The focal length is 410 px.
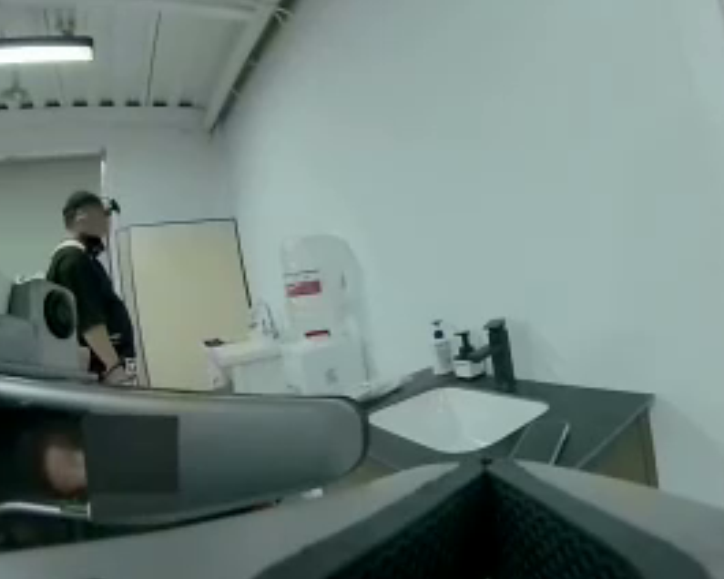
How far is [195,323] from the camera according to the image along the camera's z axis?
377.3 cm

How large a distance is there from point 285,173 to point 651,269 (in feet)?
7.467

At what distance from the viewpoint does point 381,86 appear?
1538 mm

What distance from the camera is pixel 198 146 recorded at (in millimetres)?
4277

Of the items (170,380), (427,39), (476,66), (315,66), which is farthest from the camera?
(170,380)

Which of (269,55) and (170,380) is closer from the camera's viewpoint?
(269,55)

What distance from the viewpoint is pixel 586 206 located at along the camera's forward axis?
0.840 m

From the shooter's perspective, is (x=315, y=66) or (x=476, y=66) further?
(x=315, y=66)

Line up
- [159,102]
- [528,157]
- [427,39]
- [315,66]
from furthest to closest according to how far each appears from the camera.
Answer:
[159,102]
[315,66]
[427,39]
[528,157]

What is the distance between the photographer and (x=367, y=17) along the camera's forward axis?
5.172 ft

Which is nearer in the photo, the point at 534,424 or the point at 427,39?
the point at 534,424

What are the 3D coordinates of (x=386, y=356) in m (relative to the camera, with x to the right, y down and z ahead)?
(0.100, 0.288, 1.795)

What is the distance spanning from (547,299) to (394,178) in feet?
2.589

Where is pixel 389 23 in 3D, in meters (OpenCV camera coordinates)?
(0.057, -1.022, 1.440)

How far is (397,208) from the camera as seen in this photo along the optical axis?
1.541m

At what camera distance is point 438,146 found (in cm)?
128.2

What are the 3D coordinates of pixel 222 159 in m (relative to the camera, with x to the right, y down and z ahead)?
(-1.480, -1.310, 4.299)

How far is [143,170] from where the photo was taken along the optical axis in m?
4.029

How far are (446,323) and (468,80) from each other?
78.9cm

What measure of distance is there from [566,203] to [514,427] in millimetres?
539

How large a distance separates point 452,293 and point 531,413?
0.557 m

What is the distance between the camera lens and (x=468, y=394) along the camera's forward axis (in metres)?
1.083

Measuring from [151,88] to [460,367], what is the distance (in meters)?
3.963
